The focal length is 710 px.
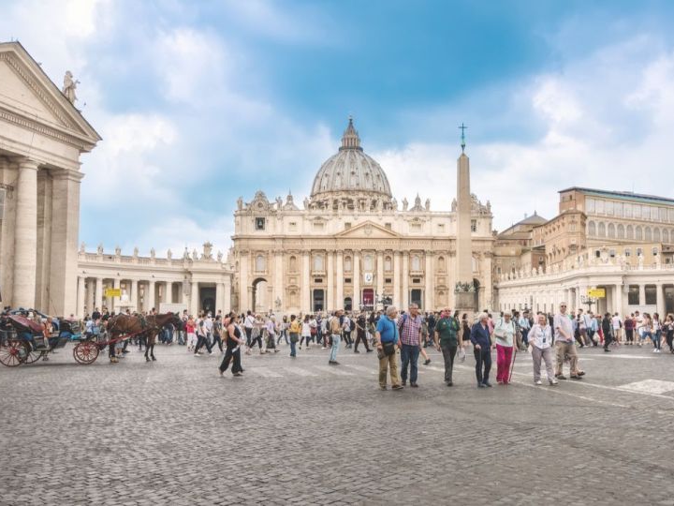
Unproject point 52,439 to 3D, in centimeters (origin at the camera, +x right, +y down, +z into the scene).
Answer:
(-308, 203, 790)

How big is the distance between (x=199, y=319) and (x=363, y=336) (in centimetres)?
591

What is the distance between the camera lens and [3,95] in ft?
85.0

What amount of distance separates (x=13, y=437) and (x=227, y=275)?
69.7 m

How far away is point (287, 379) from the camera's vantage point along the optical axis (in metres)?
14.9

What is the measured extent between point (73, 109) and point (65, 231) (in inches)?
193

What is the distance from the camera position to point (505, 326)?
1342 cm

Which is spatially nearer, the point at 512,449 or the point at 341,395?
the point at 512,449

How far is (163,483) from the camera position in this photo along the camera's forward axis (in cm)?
599

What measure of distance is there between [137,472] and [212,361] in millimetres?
14615

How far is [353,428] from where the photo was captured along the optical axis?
847cm

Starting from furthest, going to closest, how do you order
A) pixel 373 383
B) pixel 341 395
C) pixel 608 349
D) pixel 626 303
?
pixel 626 303 → pixel 608 349 → pixel 373 383 → pixel 341 395

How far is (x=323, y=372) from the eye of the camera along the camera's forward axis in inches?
650

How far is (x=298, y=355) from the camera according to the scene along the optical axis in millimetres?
24364

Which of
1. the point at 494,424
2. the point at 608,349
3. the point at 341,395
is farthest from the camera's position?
the point at 608,349

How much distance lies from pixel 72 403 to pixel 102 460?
431 cm

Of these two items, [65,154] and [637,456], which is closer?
[637,456]

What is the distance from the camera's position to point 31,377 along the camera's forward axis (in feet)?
48.8

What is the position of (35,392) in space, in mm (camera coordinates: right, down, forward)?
(-5048, 2332, 12191)

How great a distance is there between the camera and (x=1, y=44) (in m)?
25.5

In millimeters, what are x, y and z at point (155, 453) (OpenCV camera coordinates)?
(-1812, 2006, 7221)

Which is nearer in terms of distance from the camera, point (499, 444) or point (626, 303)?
point (499, 444)

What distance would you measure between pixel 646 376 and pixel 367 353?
37.3ft
